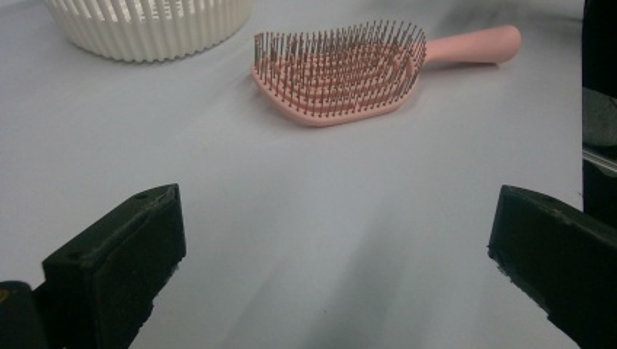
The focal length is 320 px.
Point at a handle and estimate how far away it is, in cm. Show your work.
Pixel: (489, 45)
Endpoints: (470, 34), (475, 61)
Size in pixels = sqrt((475 - 470)^2 + (61 - 34)^2) = 27 px
Actual size: about 2.1 cm
Depth = focal length * actual size / size in pixels = 320 * 2.1 / 27 = 24.9 cm
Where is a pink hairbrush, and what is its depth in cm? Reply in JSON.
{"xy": [335, 76], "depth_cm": 21.9}
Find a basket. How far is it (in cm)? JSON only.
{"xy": [131, 31], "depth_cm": 19.7}
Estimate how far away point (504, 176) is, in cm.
19.7
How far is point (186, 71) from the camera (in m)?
0.223
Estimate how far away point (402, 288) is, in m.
0.146
